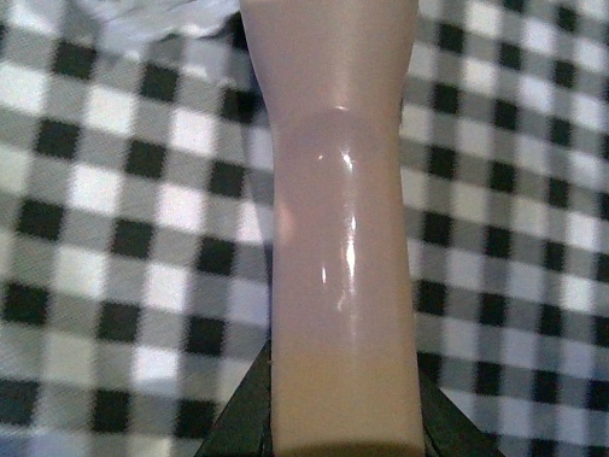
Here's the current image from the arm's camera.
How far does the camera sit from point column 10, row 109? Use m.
0.112 meters.
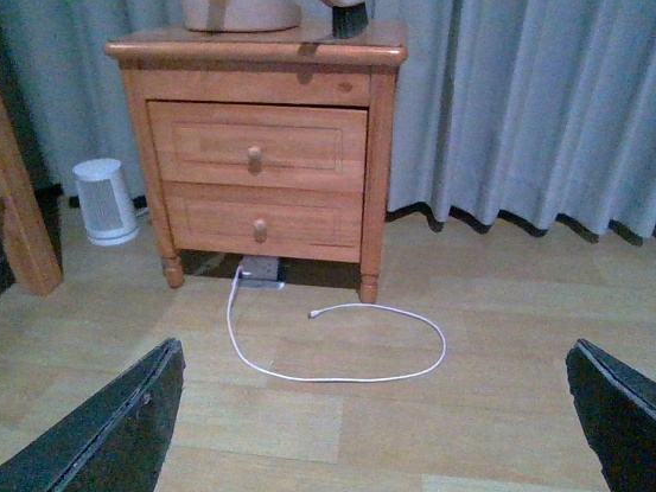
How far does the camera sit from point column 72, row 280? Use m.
1.071 meters.
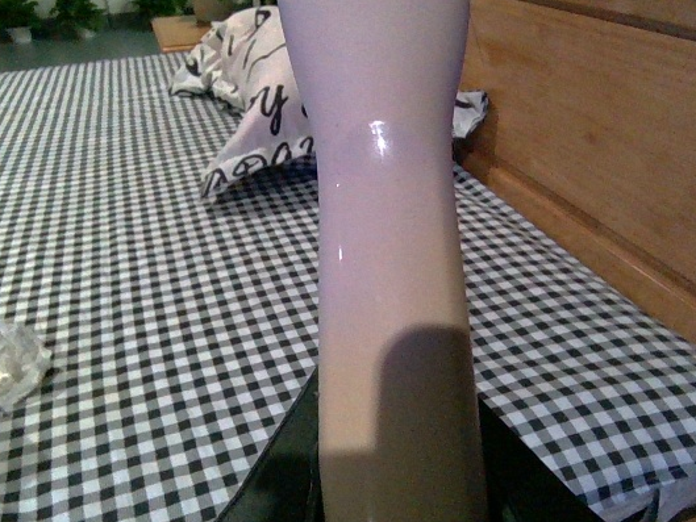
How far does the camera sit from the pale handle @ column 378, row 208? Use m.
0.081 meters.
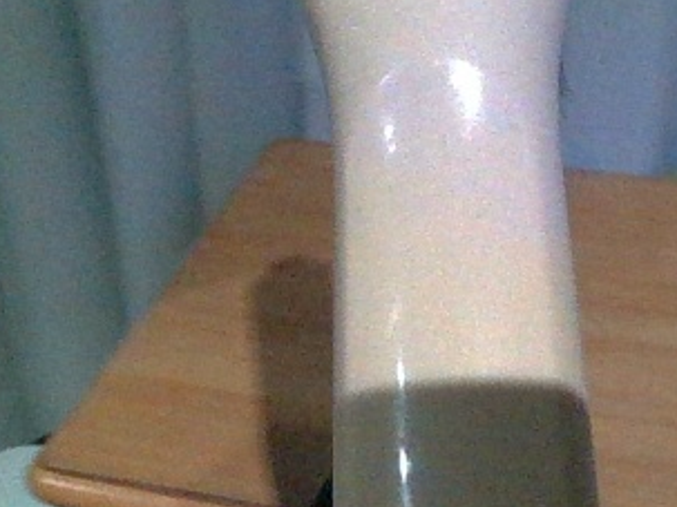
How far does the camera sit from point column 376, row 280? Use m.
0.081 meters.
